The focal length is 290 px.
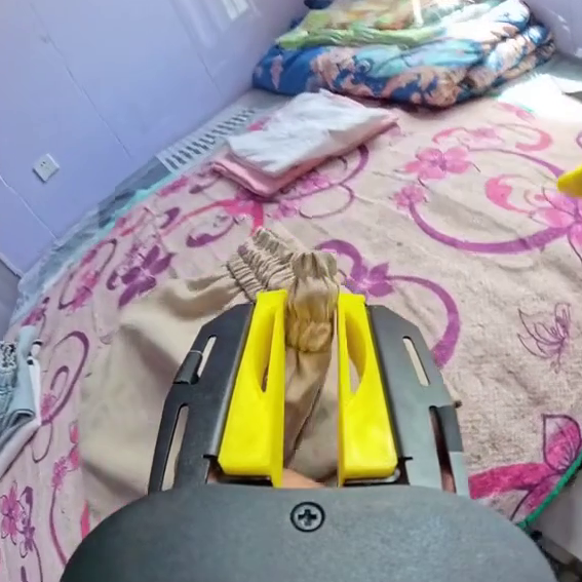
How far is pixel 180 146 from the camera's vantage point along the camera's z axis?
1390 mm

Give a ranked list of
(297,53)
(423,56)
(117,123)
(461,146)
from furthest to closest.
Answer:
1. (117,123)
2. (297,53)
3. (423,56)
4. (461,146)

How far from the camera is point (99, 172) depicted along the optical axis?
142.5cm

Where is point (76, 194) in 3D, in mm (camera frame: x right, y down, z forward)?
(-1295, -571, 1410)

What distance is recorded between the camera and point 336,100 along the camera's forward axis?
77.3cm

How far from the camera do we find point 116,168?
1470 millimetres

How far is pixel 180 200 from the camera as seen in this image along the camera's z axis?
0.85 metres

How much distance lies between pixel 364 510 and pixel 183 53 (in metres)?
1.99

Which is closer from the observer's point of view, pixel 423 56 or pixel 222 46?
pixel 423 56

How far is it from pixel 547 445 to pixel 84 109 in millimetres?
2083

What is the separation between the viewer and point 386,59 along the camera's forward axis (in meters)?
0.69

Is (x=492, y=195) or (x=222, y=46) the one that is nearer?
(x=492, y=195)

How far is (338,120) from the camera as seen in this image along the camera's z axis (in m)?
0.63

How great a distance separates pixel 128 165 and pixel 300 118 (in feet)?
4.13

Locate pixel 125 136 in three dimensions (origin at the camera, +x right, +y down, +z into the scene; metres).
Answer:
(-0.979, -0.895, 1.397)

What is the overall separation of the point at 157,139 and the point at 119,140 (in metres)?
0.23

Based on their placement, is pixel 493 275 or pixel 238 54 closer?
pixel 493 275

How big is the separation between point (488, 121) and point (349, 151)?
35.9cm

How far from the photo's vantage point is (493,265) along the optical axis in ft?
1.03

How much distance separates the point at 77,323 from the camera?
66.6 centimetres

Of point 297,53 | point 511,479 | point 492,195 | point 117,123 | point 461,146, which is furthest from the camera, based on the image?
point 117,123

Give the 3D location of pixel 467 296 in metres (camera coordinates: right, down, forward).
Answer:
(0.212, 0.006, 0.307)

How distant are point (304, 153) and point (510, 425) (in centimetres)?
60.4
